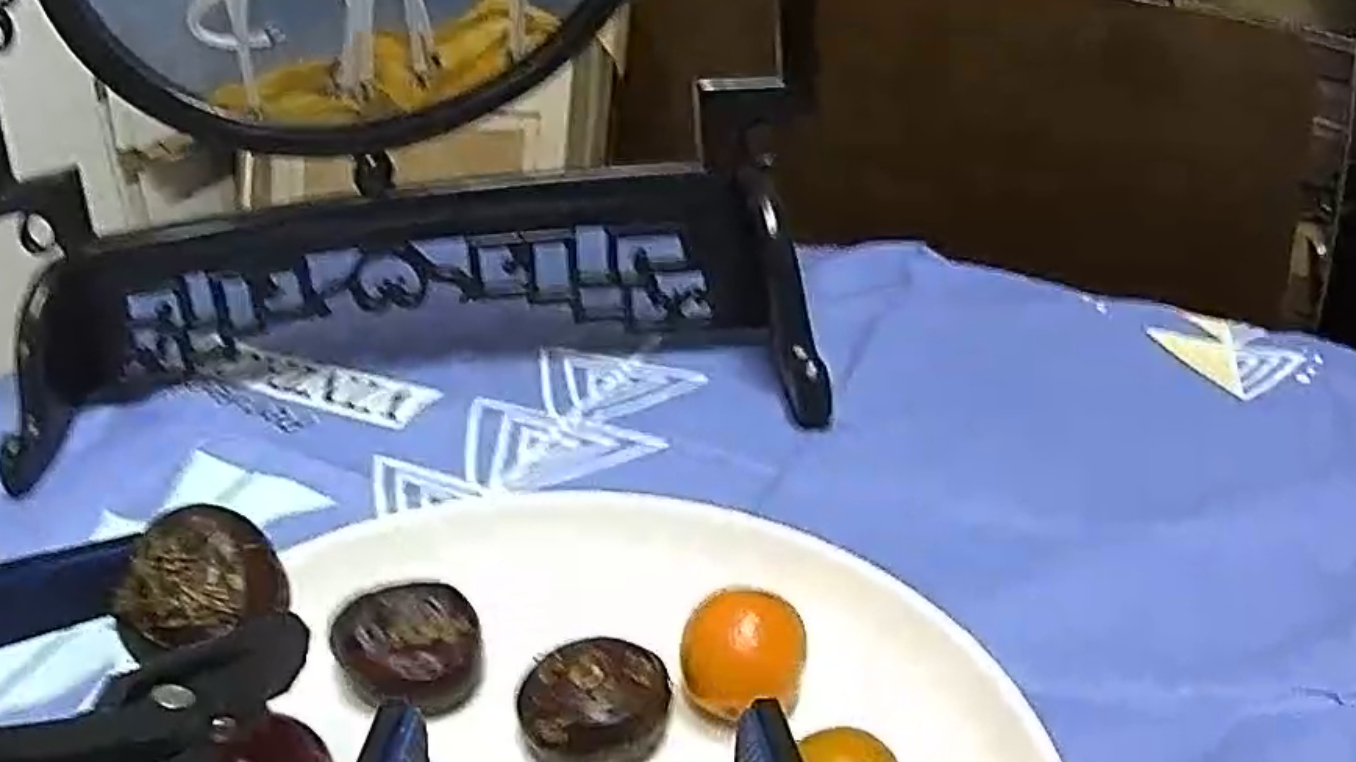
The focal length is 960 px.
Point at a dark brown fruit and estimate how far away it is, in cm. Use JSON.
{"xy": [597, 698], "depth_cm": 24.4}
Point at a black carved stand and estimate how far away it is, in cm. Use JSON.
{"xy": [641, 247], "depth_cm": 44.5}
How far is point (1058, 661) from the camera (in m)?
0.273
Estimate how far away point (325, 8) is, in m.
0.374
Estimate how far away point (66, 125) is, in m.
1.204
